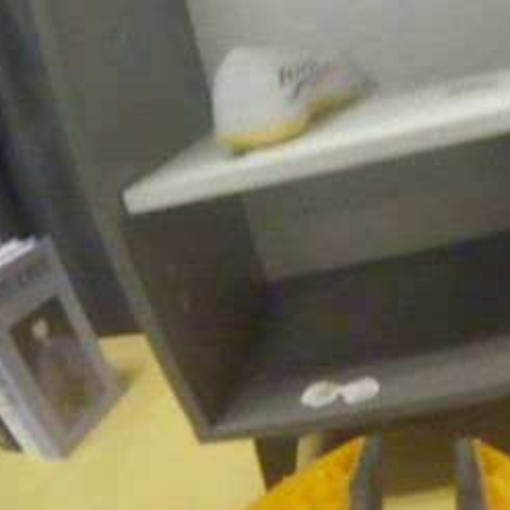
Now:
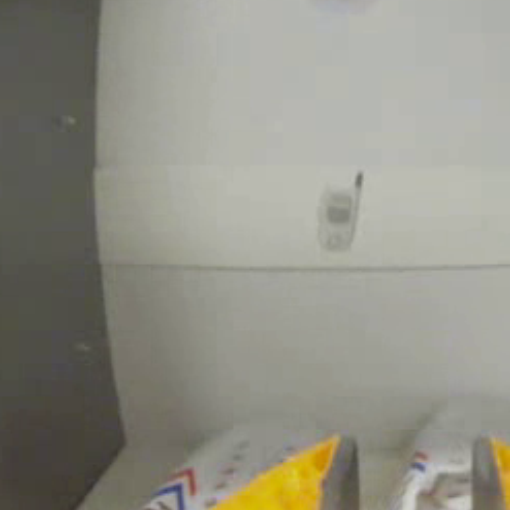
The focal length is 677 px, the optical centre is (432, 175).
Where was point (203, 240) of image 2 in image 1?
out of view
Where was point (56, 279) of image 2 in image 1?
out of view
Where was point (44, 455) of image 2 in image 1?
[172, 83]
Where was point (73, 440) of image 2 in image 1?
[188, 87]
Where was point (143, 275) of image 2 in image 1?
out of view
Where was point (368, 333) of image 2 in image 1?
out of view
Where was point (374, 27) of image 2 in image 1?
out of view
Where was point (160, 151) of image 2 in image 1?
out of view
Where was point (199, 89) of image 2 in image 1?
out of view
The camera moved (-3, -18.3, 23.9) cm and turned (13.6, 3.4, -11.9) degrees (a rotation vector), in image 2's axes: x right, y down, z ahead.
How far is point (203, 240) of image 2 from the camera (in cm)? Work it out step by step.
Match in image 1: out of view, so can't triangulate
Depth ≈ 42.3 cm
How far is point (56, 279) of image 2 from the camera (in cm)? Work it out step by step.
Match in image 1: out of view, so can't triangulate
Depth ≈ 34.7 cm
